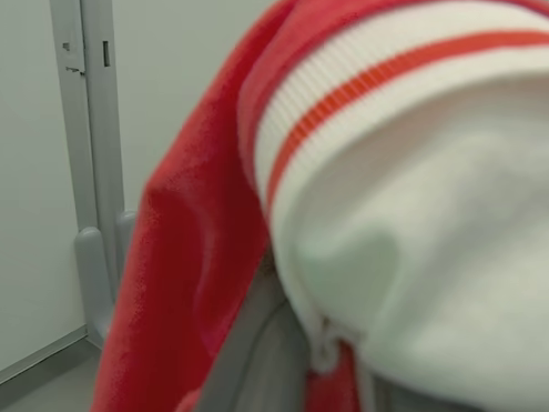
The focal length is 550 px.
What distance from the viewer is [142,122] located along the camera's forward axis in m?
0.81

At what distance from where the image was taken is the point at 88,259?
805 millimetres

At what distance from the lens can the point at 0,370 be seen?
2.511 feet

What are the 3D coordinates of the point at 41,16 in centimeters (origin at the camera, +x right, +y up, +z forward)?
(-27.7, 22.7, 65.5)

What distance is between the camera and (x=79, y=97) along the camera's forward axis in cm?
73.0

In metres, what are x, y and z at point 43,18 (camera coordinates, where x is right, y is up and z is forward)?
(-0.276, 0.226, 0.658)

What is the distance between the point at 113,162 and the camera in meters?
0.80

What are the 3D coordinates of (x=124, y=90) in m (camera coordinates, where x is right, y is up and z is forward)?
(-0.209, 0.163, 0.773)

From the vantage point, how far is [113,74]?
75.2cm

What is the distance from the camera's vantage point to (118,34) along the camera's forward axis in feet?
2.42

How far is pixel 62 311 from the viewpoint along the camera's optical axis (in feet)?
2.67

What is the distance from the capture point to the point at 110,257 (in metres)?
0.84
